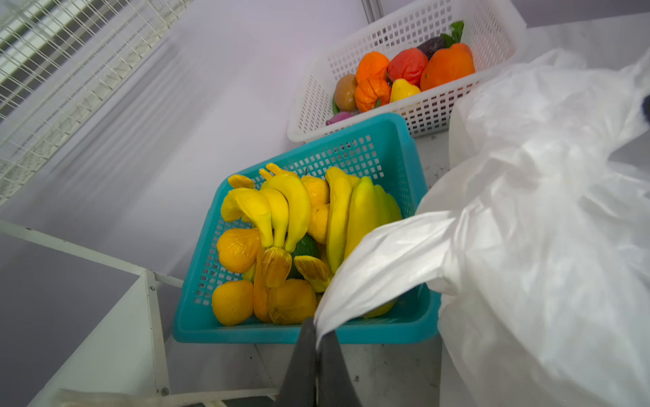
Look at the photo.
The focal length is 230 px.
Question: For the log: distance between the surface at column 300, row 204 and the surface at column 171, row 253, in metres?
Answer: 0.329m.

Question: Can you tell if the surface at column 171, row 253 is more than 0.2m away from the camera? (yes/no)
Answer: Yes.

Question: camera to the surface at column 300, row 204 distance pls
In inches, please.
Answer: 11.2in.

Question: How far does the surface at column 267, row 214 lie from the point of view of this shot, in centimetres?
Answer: 28.4cm.

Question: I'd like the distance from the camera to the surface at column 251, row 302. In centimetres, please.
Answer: 33.9cm.

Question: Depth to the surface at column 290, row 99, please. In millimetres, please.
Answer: 530mm.

